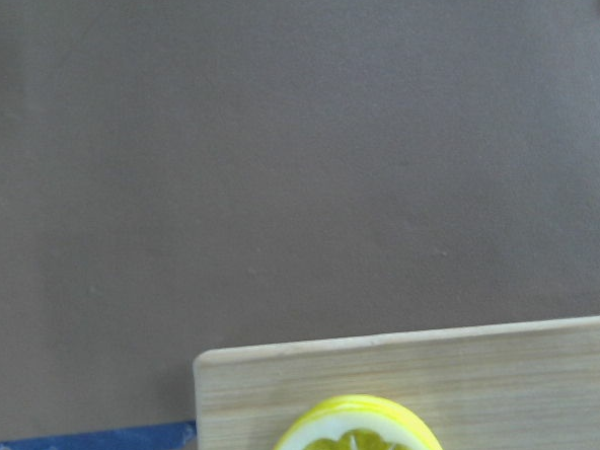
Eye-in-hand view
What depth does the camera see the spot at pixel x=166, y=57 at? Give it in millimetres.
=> 207 mm
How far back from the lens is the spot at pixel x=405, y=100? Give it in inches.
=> 7.7 in
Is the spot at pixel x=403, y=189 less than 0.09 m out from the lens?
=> No
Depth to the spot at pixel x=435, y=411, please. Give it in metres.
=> 0.160 m
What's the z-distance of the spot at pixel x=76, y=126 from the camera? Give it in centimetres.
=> 20.5 cm
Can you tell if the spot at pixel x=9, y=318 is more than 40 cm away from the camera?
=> No
